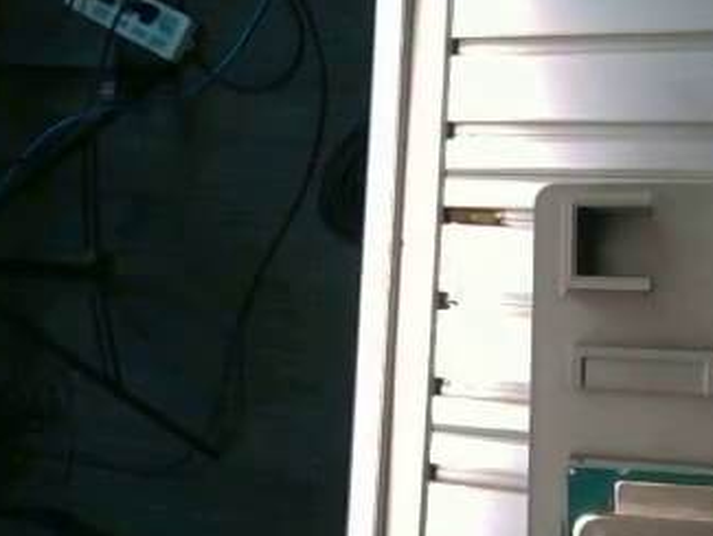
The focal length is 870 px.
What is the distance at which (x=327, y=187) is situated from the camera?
119.8 centimetres

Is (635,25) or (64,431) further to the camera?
(64,431)

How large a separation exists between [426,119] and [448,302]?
7.1cm

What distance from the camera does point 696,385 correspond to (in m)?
0.304

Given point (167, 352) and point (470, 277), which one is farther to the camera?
point (167, 352)

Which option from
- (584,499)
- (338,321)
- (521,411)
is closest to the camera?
(584,499)

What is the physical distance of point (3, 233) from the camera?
53.58 inches

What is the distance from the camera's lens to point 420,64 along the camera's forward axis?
0.344m

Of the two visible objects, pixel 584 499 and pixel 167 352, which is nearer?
pixel 584 499

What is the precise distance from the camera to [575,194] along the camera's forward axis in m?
0.312

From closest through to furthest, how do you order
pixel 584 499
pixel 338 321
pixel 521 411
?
1. pixel 584 499
2. pixel 521 411
3. pixel 338 321

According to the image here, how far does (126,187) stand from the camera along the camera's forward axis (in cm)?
129.5

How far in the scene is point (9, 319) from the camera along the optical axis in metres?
1.350

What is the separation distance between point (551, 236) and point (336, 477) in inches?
35.92

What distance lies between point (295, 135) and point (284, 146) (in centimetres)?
2.2

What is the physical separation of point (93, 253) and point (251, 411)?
34.9 centimetres

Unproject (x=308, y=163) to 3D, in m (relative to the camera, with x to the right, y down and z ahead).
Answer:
(-0.068, -0.145, 1.208)

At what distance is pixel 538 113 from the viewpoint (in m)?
0.337

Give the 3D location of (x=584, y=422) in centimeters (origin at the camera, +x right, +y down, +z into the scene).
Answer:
(8.1, 5.5, 31.3)

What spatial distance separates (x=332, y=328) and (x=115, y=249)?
365 mm

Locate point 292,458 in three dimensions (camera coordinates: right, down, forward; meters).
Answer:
(-0.088, 0.259, 1.192)

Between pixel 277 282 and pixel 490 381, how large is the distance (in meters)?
0.898

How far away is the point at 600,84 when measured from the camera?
1.088 ft
